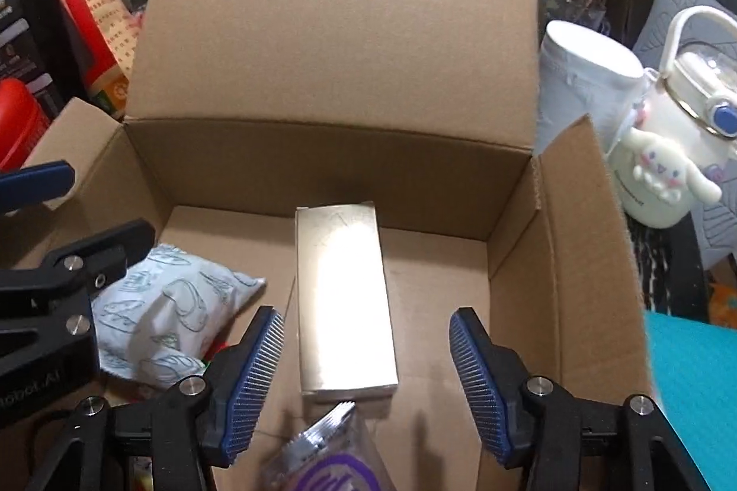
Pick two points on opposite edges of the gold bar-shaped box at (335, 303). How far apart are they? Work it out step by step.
Actual size ≈ 4.3 cm
Edge pixels: (298, 306), (387, 299)
Size in pixels = √((387 - 298)² + (306 - 299)²) = 89 px
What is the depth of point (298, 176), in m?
0.20
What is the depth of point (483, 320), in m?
0.20
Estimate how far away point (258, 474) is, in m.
0.15
